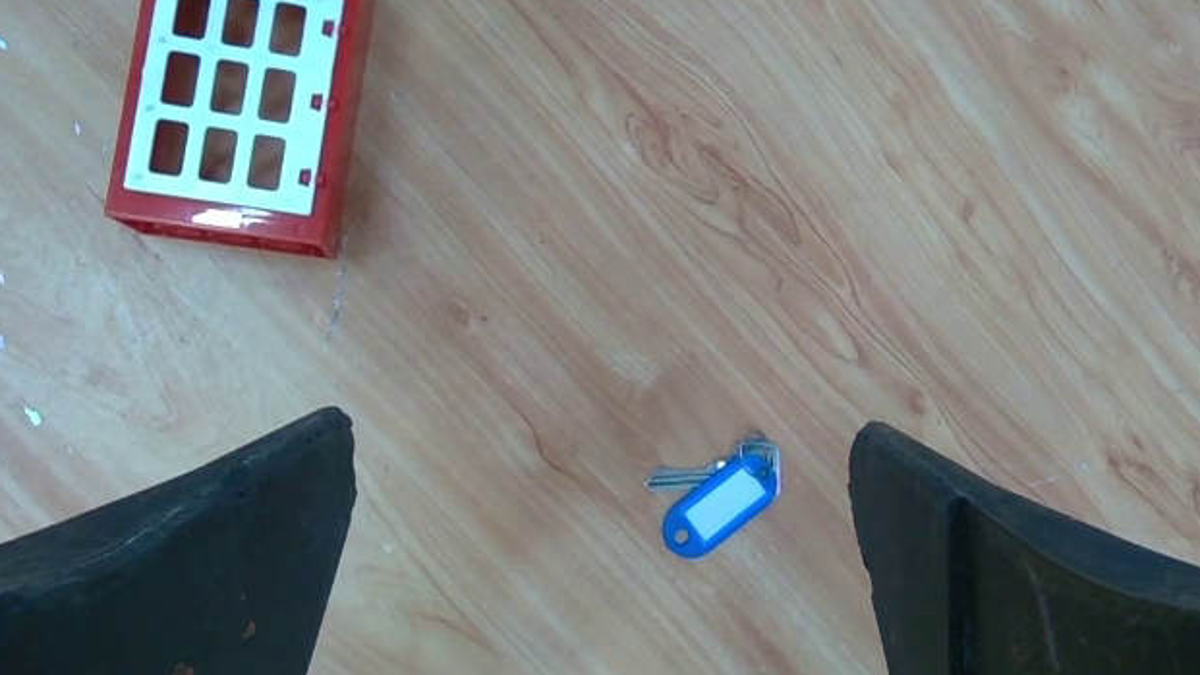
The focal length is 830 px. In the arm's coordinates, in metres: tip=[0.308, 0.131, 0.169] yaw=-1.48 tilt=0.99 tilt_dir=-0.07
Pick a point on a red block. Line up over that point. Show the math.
Red block: pixel (257, 6)
Spot straight below the gripper: (517, 421)
Offset right in the picture ≈ -0.085 m
Offset up in the picture ≈ 0.131 m
Picture right, in the arm's axes = (cos(yaw), sin(yaw)) = (cos(-1.48), sin(-1.48)) = (0.091, -0.996)
Picture up, in the arm's axes = (-sin(yaw), cos(yaw)) = (0.996, 0.091)
Move = offset right × picture right + offset up × picture up = -0.085 × (0.091, -0.996) + 0.131 × (0.996, 0.091) = (0.123, 0.097) m
Target = tip + move = (0.308, 0.131) + (0.123, 0.097) = (0.431, 0.228) m
Length of the move = √(0.123² + 0.097²) = 0.157 m
Lined up already (within 0.02 m)? 0.157 ≥ 0.02, so no
